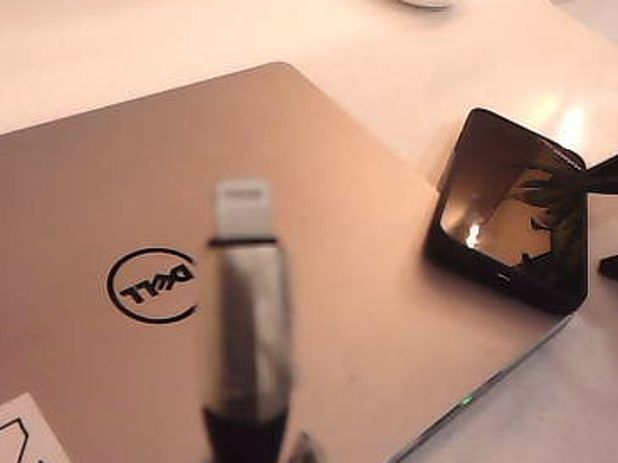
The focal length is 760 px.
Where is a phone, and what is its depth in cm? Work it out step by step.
Pixel: (509, 227)
Edge pixels: (444, 179), (587, 241)
Apparent size = √((587 - 444)² + (241 - 179)²) = 156 px
Physical size ≈ 8.1 cm
Depth = focal length × physical size / apparent size = 760 × 8.1 / 156 = 39.5 cm
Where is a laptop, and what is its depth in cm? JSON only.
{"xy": [27, 265], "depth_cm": 30.9}
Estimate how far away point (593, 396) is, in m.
0.357
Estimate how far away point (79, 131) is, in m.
0.376
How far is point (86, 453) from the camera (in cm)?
25.7
